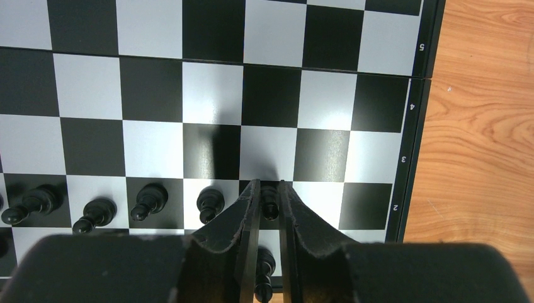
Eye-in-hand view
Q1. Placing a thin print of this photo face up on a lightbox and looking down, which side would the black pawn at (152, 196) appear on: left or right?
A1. Left.

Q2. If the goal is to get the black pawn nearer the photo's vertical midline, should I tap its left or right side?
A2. Left.

